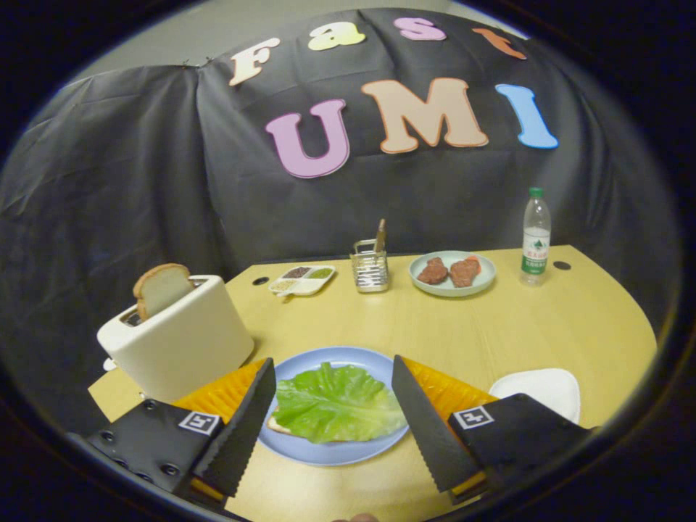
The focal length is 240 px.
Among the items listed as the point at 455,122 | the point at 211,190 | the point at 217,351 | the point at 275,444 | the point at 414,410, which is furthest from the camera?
the point at 211,190

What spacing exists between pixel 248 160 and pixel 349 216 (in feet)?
1.607

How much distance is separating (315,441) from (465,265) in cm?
51.4

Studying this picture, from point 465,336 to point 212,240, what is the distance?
3.288 ft

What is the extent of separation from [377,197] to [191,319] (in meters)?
0.693

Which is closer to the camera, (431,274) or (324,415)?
(324,415)

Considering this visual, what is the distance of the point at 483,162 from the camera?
0.634 metres

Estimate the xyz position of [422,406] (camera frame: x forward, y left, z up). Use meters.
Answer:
(0.083, -0.034, -0.073)

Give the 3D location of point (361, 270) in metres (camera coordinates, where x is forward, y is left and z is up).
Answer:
(0.556, -0.032, -0.024)

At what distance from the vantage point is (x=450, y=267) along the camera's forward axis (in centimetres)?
56.2

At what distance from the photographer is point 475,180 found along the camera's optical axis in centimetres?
66.9

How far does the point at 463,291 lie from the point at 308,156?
71.3 cm

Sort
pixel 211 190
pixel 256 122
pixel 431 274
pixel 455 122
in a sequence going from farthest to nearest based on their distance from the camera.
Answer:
1. pixel 211 190
2. pixel 256 122
3. pixel 455 122
4. pixel 431 274

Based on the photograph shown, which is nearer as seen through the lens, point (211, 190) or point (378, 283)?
point (378, 283)

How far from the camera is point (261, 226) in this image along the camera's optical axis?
0.901m

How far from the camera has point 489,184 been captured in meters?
0.660

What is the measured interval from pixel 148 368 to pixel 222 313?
0.519 ft

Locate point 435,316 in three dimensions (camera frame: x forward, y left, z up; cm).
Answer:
(40.3, -16.0, -11.4)

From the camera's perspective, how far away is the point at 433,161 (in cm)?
68.3

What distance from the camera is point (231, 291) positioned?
27.28 inches

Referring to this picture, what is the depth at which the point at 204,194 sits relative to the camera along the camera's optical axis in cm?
85.9

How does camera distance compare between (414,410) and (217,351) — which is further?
(217,351)

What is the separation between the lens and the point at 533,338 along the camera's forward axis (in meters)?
0.271
